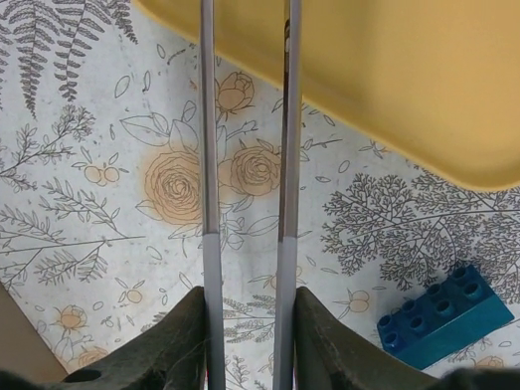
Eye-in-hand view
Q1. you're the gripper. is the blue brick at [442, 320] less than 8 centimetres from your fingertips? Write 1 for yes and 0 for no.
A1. 0

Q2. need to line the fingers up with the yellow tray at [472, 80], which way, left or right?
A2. I'm going with right.

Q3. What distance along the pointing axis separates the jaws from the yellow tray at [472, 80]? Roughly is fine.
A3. 10 centimetres from the fingertips.

